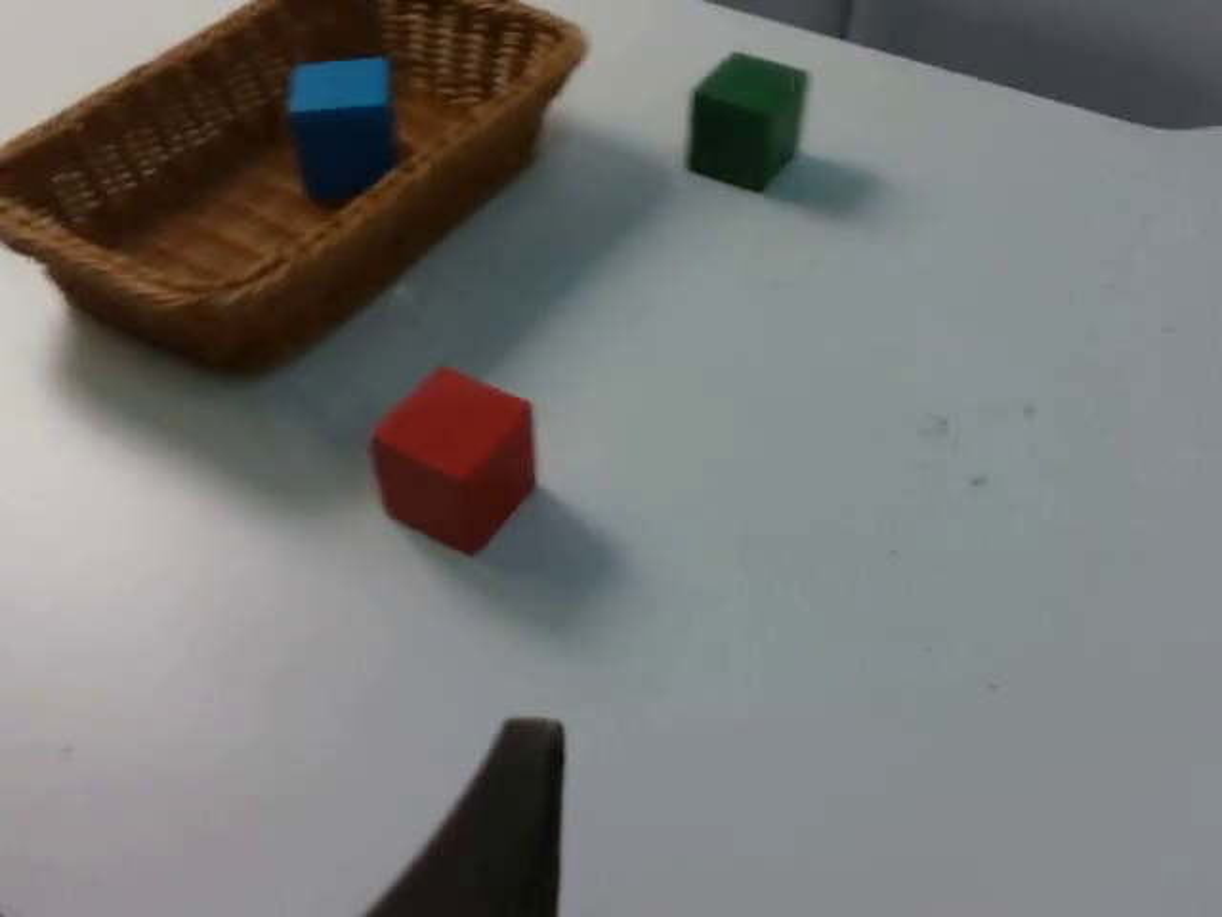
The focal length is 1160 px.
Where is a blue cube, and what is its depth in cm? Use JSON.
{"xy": [340, 109], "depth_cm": 62.0}
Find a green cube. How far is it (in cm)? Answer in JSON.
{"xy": [749, 104], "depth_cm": 64.8}
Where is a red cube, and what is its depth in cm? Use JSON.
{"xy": [455, 447], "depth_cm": 47.8}
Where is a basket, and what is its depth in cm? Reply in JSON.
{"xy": [159, 201], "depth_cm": 65.7}
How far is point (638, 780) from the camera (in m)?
0.43
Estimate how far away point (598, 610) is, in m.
0.48
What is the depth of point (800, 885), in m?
0.41
